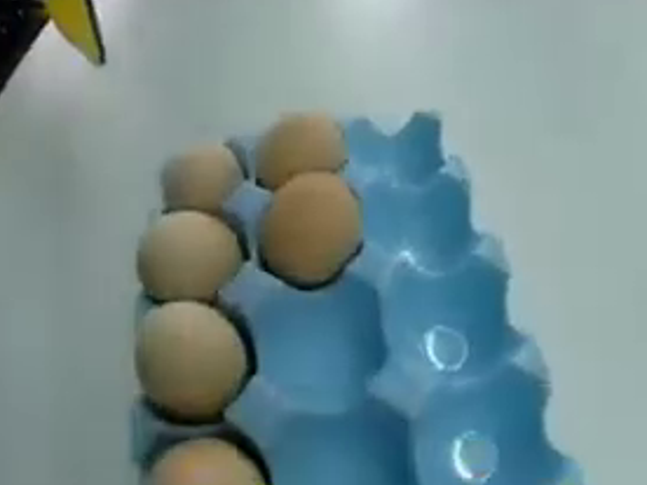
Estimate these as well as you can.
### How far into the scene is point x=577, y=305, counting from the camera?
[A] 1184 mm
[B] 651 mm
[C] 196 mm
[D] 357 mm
C

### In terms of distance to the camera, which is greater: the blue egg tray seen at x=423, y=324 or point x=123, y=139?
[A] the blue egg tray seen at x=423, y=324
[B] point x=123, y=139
B

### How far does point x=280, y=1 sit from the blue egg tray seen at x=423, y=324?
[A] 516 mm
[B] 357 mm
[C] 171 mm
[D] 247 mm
B

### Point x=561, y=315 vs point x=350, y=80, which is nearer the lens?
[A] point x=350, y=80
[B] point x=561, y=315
B

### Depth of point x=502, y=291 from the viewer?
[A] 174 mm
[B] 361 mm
A

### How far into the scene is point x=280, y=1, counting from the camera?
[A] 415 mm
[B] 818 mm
A

